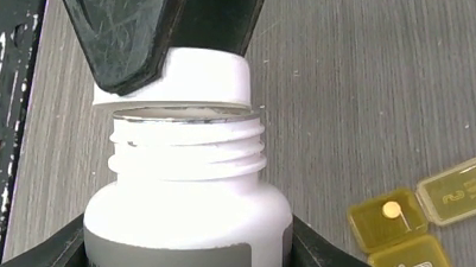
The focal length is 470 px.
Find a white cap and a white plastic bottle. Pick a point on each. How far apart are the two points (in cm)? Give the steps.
White cap: at (196, 75), depth ≈ 9.9 cm
White plastic bottle: at (188, 235), depth ≈ 9.2 cm
Offset across the image ≈ 3.3 cm
Depth offset = 9.9 - 9.2 = 0.7 cm
Straight-line distance = sqrt(offset across the image^2 + depth offset^2) = sqrt(3.3^2 + 0.7^2) = 3.4 cm
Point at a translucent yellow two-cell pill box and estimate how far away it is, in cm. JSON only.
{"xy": [388, 223], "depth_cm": 26.4}
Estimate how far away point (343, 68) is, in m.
0.32
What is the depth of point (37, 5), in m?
0.37
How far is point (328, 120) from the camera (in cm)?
31.1
